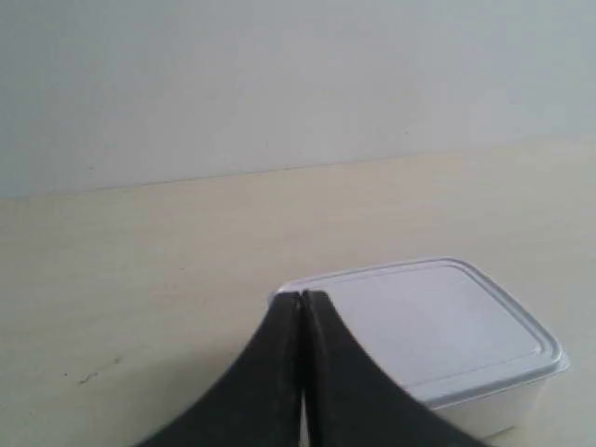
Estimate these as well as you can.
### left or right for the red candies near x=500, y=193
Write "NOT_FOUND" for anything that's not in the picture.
NOT_FOUND

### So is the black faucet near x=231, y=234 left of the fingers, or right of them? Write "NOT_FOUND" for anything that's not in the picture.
NOT_FOUND

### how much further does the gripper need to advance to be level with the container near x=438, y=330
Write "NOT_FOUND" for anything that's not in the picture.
16.6 cm.

